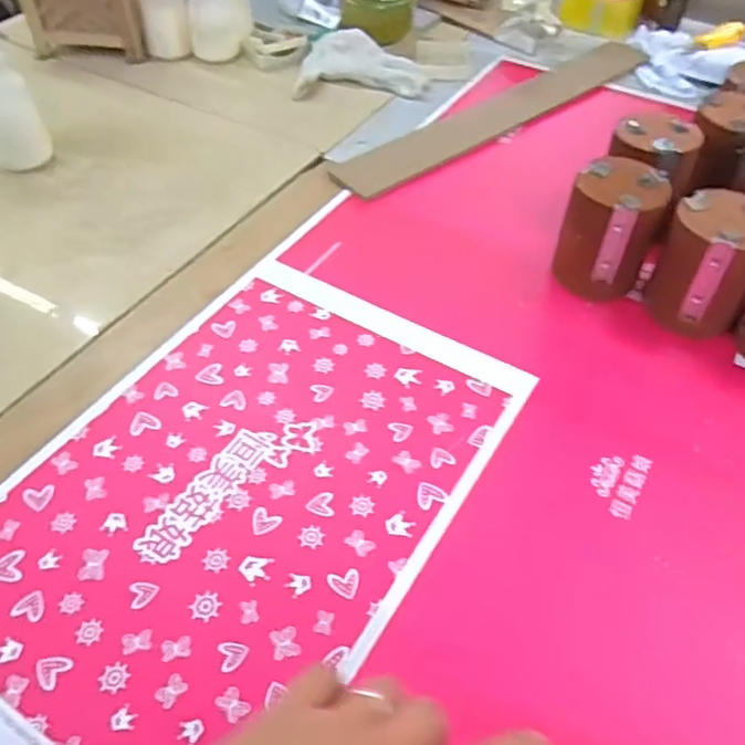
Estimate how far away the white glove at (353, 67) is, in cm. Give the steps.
Endpoints: (295, 82), (430, 80)
True span ≈ 17.5 cm
Span in pixels = √((430 - 295)² + (82 - 80)²) = 135 px
Focal length ≈ 690 px
Depth = focal length × true span / span in pixels = 690 × 17.5 / 135 = 89.4 cm
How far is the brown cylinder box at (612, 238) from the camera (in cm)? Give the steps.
Endpoints: (633, 159), (582, 298)
True span ≈ 13.2 cm
Span in pixels = √((633 - 582)² + (298 - 159)²) = 148 px
Depth = focal length × true span / span in pixels = 690 × 13.2 / 148 = 61.5 cm
